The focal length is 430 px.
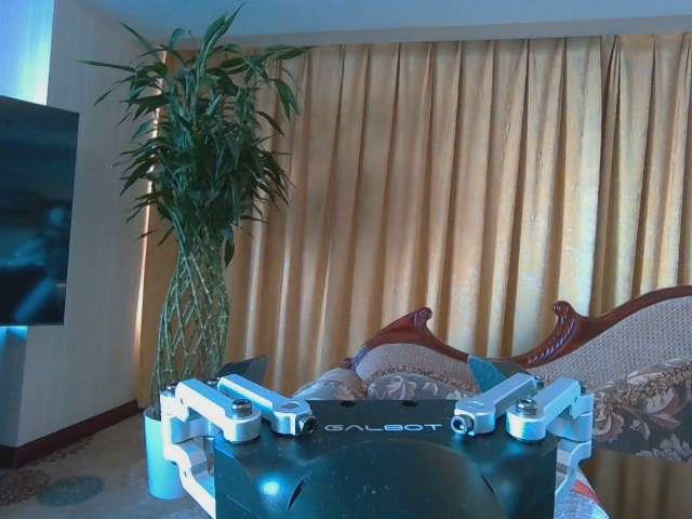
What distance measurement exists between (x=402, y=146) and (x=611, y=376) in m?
1.544

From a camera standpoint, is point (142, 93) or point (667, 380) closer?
point (667, 380)

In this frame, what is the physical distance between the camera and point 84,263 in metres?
2.291

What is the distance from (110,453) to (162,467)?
0.613 meters

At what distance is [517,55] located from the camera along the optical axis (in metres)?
2.304

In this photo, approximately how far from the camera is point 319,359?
8.314ft

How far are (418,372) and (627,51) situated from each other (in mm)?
2016

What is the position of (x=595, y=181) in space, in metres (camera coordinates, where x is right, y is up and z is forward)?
(1.270, 0.430, 2.168)

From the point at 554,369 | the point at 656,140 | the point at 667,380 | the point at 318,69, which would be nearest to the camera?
the point at 667,380

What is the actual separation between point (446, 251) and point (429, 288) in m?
0.224

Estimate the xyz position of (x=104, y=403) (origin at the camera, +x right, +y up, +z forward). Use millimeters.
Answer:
(-1435, -820, 2496)

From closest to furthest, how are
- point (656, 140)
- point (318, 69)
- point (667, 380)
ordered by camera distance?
point (667, 380), point (656, 140), point (318, 69)

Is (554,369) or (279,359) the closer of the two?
(554,369)

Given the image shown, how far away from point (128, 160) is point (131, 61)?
634 millimetres

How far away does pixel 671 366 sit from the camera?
4.735 feet

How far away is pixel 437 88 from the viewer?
239.7 cm

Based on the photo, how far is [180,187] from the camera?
182.8 centimetres

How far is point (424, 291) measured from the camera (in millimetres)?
2400

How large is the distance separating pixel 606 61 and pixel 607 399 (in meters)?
1.780

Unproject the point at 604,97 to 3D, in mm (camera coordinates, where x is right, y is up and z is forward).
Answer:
(1347, 875, 2210)

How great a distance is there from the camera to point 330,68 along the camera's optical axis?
2535mm

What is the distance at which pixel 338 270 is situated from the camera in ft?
8.230

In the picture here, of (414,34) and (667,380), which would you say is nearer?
(667,380)
